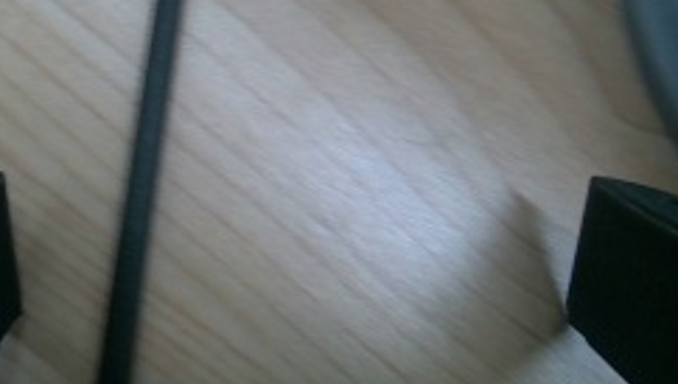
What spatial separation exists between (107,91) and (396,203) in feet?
0.17

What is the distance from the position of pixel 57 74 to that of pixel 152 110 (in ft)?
0.06

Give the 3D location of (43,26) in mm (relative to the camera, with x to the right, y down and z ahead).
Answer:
(-52, -29, 99)

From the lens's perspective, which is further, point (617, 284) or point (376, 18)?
point (376, 18)

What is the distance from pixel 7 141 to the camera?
9.5 centimetres

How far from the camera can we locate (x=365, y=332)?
102mm

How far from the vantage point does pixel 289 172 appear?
0.339 ft

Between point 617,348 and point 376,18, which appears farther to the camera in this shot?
point 376,18

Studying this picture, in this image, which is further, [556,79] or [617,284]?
[556,79]

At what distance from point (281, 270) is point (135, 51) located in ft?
0.15

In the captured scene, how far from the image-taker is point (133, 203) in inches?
3.82

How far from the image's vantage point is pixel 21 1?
0.10 metres

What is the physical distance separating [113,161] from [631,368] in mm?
80

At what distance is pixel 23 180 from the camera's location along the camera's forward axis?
94 millimetres

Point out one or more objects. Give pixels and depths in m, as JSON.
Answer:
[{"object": "rod", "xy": [144, 166], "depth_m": 0.098}]

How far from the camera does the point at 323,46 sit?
108mm

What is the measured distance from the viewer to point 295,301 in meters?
0.10

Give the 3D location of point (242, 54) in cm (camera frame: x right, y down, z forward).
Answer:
(-1.7, -2.4, 10.5)
